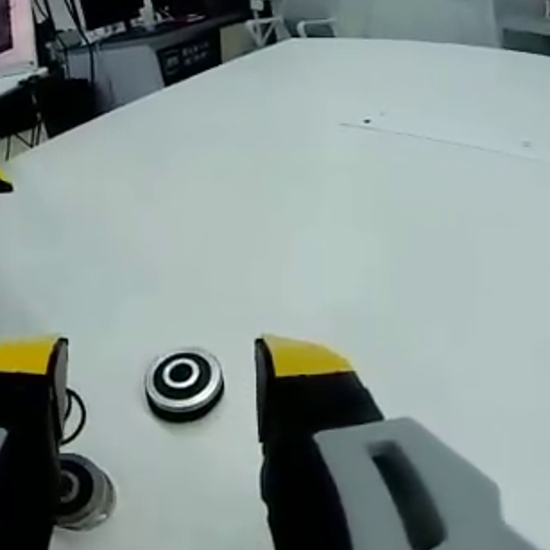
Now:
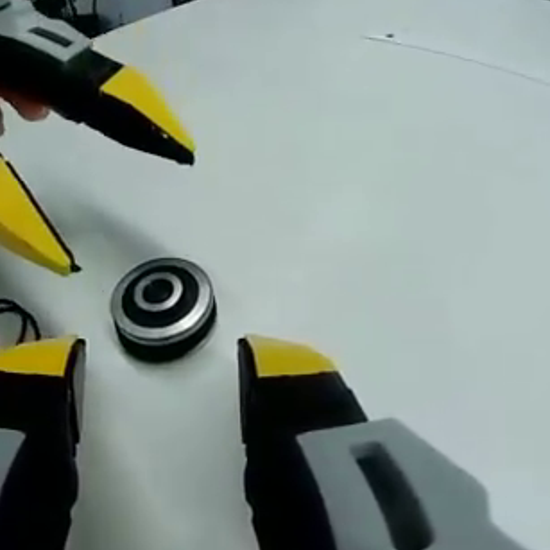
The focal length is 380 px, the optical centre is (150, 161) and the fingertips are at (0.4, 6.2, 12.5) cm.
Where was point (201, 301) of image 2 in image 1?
[213, 379]
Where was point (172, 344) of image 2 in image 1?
[192, 411]
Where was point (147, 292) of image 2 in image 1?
[172, 373]
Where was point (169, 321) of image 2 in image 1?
[189, 395]
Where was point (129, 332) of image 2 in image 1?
[158, 401]
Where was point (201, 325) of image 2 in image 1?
[214, 396]
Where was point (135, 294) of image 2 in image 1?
[163, 375]
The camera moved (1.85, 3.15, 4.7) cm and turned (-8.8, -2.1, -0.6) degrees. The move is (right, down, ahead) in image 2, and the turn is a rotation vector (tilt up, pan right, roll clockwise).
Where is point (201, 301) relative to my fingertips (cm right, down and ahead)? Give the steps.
Same point in image 1: (213, 379)
Lens distortion: too large to triangulate
Depth ≈ 13.6 cm
Right of the camera ≈ 1.9 cm
Down from the camera ≈ 5.3 cm
Offset = (right, down, depth) - fingertips = (1.9, 5.3, 13.6) - (0.4, 6.2, 12.5) = (1.5, -0.9, 1.1) cm
Would the fingertips close on that exact spot? maybe
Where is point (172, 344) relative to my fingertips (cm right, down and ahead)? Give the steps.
Same point in image 1: (192, 411)
Lens distortion: too large to triangulate
Depth ≈ 12.9 cm
Right of the camera ≈ 0.8 cm
Down from the camera ≈ 6.8 cm
Offset = (right, down, depth) - fingertips = (0.8, 6.8, 12.9) - (0.4, 6.2, 12.5) = (0.4, 0.6, 0.4) cm
Would the fingertips close on that exact spot? yes
